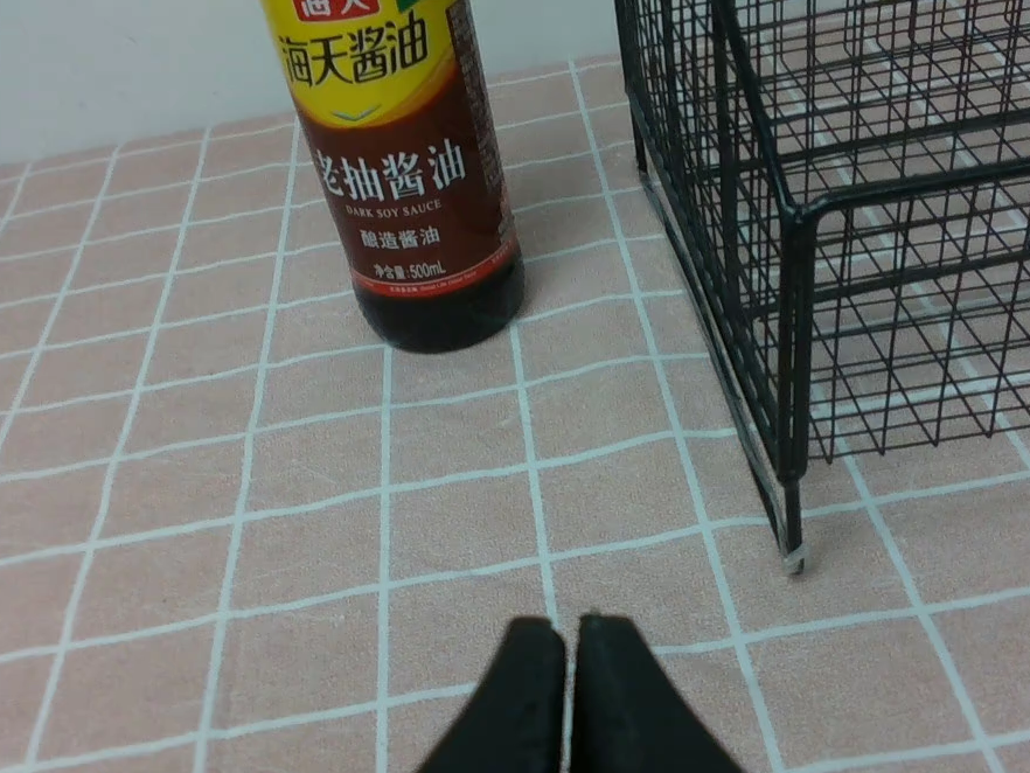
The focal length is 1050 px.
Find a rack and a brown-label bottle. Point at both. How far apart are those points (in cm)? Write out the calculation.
Rack: at (966, 176), depth ≈ 20.7 cm
Brown-label bottle: at (380, 54), depth ≈ 30.1 cm
Gap in the image plane ≈ 14.2 cm
Depth gap = 30.1 - 20.7 = 9.4 cm
Distance = √(gap in the image plane² + depth gap²) = √(14.2² + 9.4²) = 17.0 cm
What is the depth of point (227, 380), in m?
0.40
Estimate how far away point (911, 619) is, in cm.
27.2
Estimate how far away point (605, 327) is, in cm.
38.2
